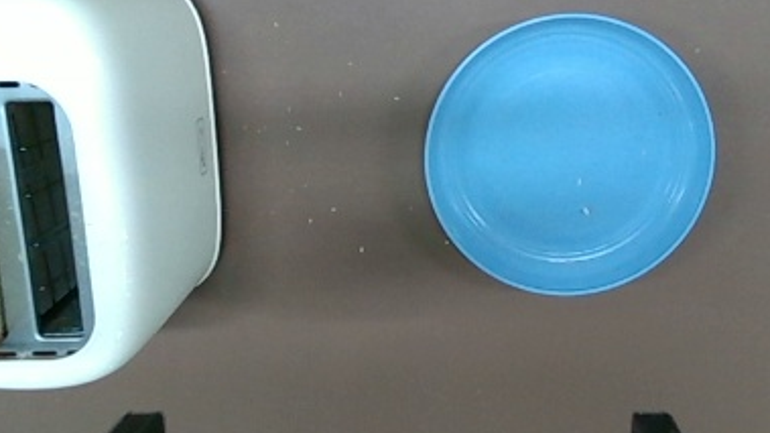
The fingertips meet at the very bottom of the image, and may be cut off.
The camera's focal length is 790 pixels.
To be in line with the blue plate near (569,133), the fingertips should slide 92 mm right.
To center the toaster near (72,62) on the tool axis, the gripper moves 179 mm left and 76 mm up.
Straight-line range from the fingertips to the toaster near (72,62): 303 mm.
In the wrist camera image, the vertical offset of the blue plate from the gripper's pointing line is 26 mm up.
